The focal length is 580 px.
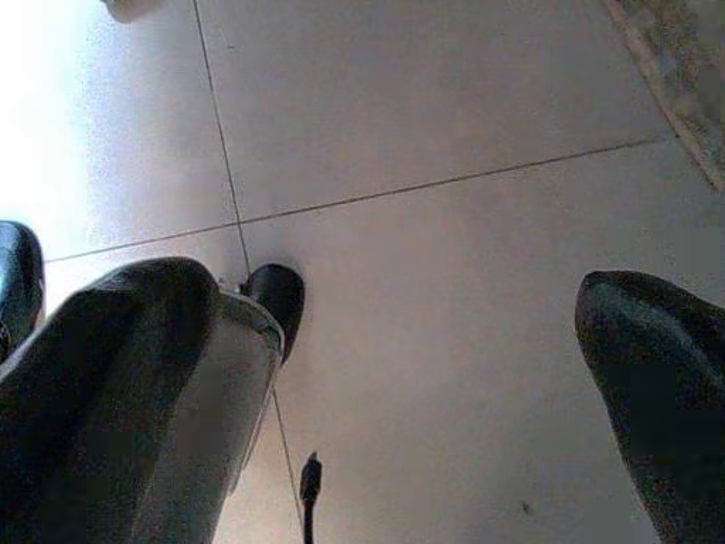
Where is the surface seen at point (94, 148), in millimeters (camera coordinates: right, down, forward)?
(-282, -130, 593)

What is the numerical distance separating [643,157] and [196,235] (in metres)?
0.496

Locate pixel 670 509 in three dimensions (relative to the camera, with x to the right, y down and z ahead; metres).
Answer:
(0.041, 0.031, 0.078)

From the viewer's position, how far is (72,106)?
58.9 centimetres

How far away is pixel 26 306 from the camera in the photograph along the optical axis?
0.583 meters

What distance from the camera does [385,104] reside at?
605 mm

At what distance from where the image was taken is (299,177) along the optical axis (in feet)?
1.992

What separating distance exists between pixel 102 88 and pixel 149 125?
62 millimetres

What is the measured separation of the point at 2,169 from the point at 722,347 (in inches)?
26.73

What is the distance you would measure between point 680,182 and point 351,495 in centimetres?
50.1

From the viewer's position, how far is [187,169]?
0.600 metres

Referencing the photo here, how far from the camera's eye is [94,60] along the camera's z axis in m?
0.587

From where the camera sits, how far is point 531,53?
613 millimetres

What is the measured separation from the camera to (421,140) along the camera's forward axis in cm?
61.1

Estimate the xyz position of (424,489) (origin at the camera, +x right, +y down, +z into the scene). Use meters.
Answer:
(0.068, 0.238, 0.642)

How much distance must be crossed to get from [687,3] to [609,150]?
184 millimetres

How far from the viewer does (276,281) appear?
588 mm

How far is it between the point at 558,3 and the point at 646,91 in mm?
137
